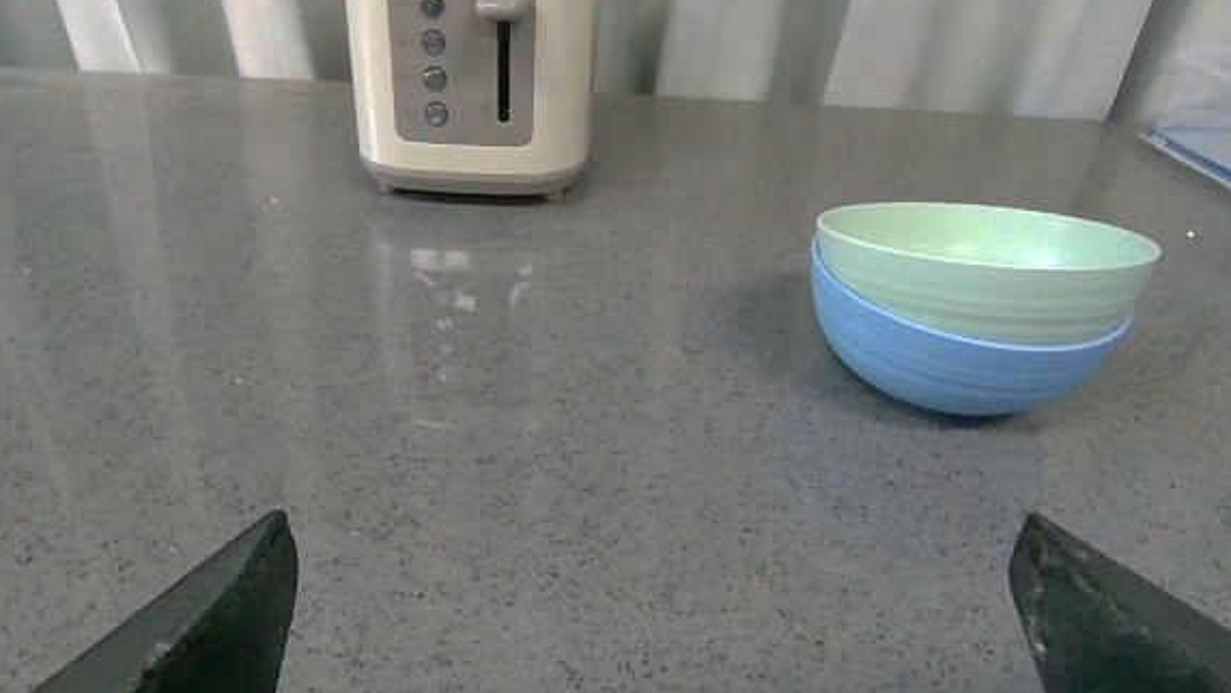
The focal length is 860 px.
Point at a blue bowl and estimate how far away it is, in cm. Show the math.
Location: (926, 366)
Endpoints: (815, 310), (1087, 376)
Span in the image = sqrt((1087 - 815)**2 + (376 - 310)**2) = 280 px
Physical span ~ 11.1 cm
Distance = focal length * physical span / span in the image = 860 * 11.1 / 280 = 34.1 cm
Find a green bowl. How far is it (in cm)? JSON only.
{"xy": [969, 270], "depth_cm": 31.4}
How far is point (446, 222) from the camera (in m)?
0.54
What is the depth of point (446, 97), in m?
0.51
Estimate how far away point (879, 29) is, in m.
0.76
